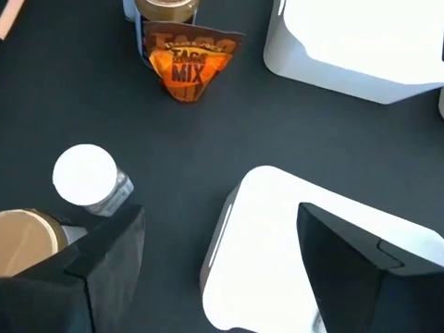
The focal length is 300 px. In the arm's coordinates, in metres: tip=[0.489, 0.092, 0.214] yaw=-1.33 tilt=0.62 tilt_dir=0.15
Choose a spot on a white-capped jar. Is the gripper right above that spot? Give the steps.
White-capped jar: at (83, 174)
Spot straight below the gripper: (180, 236)
Offset right in the picture ≈ -0.075 m
Offset up in the picture ≈ 0.040 m
Picture right, in the arm's axes = (cos(yaw), sin(yaw)) = (cos(-1.33), sin(-1.33)) = (0.238, -0.971)
Picture up, in the arm's axes = (-sin(yaw), cos(yaw)) = (0.971, 0.238)
Move = offset right × picture right + offset up × picture up = -0.075 × (0.238, -0.971) + 0.040 × (0.971, 0.238) = (0.021, 0.082) m
New position = tip + move = (0.489, 0.092) + (0.021, 0.082) = (0.510, 0.174) m
Length of the move = √(0.021² + 0.082²) = 0.085 m
Lined up (within 0.02 m)? 0.085 ≥ 0.02, so no
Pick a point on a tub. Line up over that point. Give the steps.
Tub: at (11, 242)
Spot straight below the gripper: (180, 236)
Offset right in the picture ≈ -0.114 m
Offset up in the picture ≈ -0.008 m
Picture right, in the arm's axes = (cos(yaw), sin(yaw)) = (cos(-1.33), sin(-1.33)) = (0.238, -0.971)
Picture up, in the arm's axes = (-sin(yaw), cos(yaw)) = (0.971, 0.238)
Move = offset right × picture right + offset up × picture up = -0.114 × (0.238, -0.971) + (-0.008) × (0.971, 0.238) = (-0.035, 0.109) m
New position = tip + move = (0.489, 0.092) + (-0.035, 0.109) = (0.454, 0.201) m
Length of the move = √((-0.035)² + 0.109²) = 0.114 m
Lined up to begin with (within 0.02 m)? 0.114 ≥ 0.02, so no
